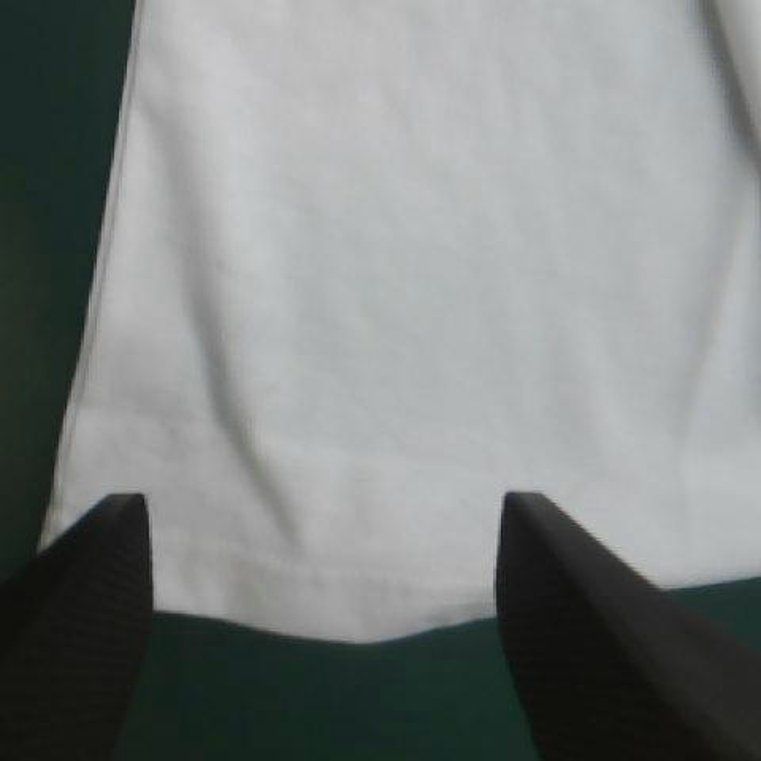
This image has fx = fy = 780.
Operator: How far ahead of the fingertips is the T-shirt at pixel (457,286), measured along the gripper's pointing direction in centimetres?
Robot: 10
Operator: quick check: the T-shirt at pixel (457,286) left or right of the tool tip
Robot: right
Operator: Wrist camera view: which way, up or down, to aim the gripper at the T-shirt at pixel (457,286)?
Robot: up
